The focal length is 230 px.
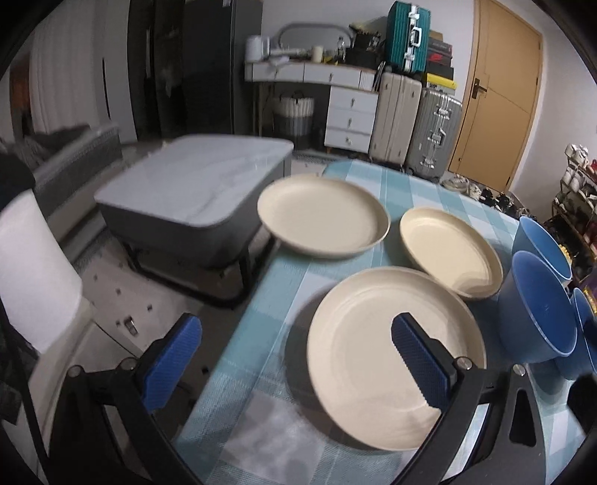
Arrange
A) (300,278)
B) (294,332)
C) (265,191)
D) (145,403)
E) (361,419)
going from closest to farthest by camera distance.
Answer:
1. (145,403)
2. (361,419)
3. (294,332)
4. (300,278)
5. (265,191)

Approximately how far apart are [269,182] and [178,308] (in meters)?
0.50

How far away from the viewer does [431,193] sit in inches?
17.77

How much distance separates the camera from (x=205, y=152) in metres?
0.76

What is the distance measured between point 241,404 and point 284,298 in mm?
117

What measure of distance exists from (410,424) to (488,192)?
209.3 centimetres

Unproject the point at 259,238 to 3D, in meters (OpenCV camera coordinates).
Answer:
(-0.153, -0.041, 0.935)

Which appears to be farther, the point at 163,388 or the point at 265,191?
the point at 265,191

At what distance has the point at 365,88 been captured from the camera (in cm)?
126.2

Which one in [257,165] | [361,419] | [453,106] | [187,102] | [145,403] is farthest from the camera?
[187,102]

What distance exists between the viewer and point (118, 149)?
99.7cm

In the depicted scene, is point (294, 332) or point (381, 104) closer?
point (294, 332)

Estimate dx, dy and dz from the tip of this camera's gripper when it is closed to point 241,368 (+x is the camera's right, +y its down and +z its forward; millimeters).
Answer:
(-47, 70, 46)

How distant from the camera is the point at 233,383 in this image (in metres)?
0.17

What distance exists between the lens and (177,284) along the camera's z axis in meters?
0.72

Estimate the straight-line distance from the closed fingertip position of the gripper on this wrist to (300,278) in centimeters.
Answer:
12.6

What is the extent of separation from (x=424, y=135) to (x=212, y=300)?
166.7cm

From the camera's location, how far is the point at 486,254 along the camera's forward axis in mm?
288

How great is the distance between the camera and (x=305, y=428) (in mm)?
142

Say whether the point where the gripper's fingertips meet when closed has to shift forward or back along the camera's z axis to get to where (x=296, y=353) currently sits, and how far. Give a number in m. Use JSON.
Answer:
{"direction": "forward", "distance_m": 0.062}

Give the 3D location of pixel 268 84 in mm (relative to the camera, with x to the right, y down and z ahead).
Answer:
(-241, -1432, 1628)

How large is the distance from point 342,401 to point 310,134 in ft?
6.12

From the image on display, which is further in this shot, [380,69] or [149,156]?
[380,69]

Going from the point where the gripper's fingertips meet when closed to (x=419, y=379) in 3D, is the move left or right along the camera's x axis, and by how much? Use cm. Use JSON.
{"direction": "right", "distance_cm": 5.1}

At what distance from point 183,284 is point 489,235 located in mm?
907

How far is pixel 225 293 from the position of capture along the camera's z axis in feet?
2.40

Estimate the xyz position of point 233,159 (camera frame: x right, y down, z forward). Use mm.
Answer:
(-206, -290, 695)
